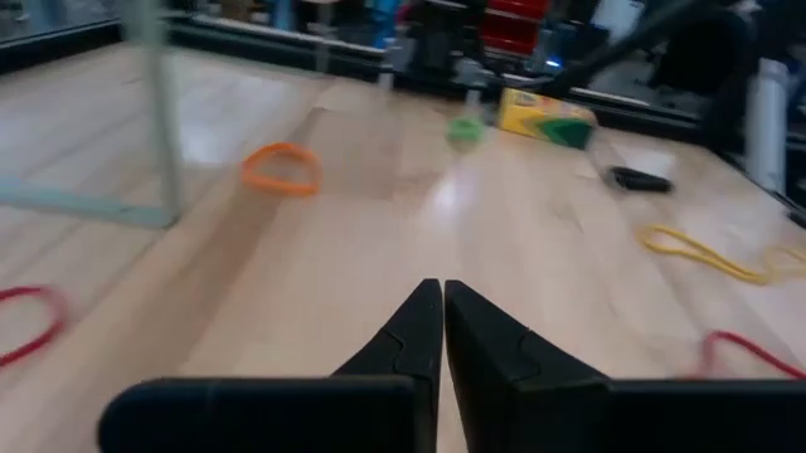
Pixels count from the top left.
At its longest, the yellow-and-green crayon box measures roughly 3.7 inches.
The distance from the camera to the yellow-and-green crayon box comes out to 16.6 inches.
